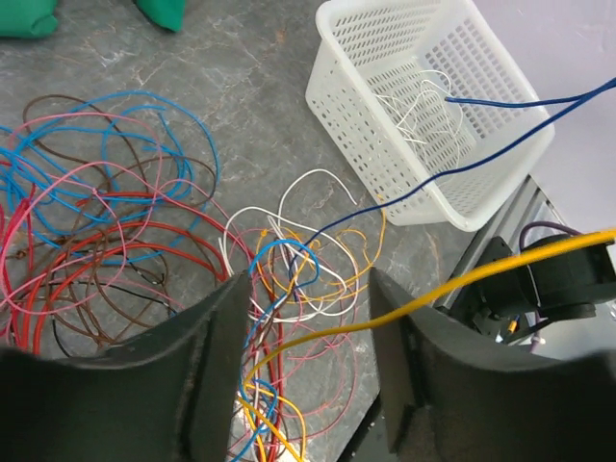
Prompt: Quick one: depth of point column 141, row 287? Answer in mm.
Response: 286 millimetres

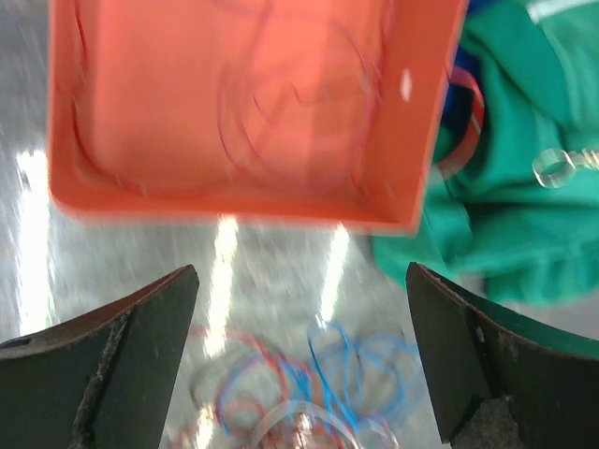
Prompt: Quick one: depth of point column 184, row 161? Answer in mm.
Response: 225 millimetres

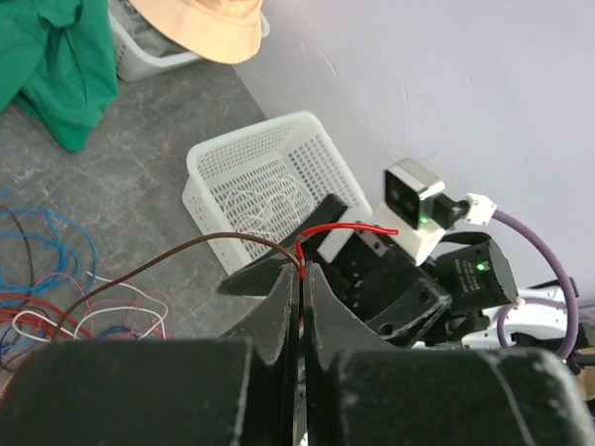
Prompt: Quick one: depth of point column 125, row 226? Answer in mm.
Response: 526 millimetres

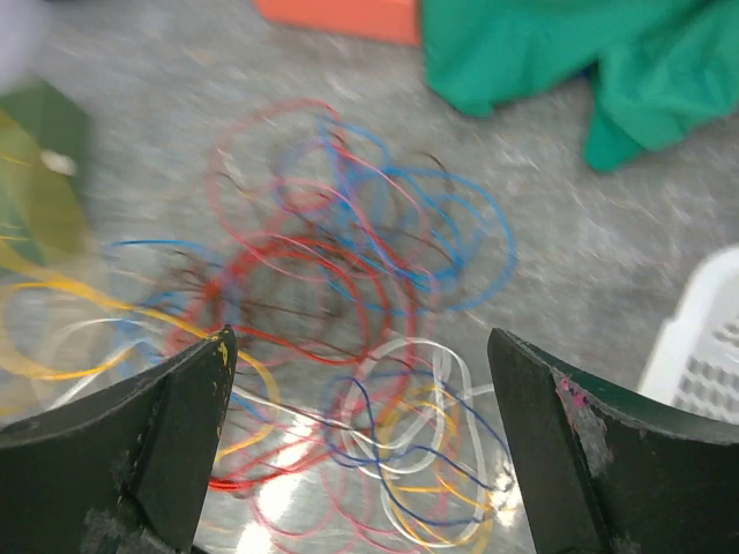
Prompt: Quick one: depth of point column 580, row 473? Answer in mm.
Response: 87 millimetres

